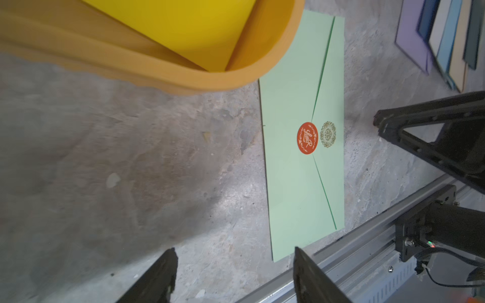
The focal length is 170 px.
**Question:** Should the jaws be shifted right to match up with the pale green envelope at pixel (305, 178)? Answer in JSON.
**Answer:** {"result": true}

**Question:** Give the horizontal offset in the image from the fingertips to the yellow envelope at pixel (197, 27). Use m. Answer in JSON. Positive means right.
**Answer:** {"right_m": -0.03}

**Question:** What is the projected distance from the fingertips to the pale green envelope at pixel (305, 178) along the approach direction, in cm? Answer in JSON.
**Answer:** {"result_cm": 9}

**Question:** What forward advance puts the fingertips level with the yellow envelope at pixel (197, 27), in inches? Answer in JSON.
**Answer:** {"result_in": 3}

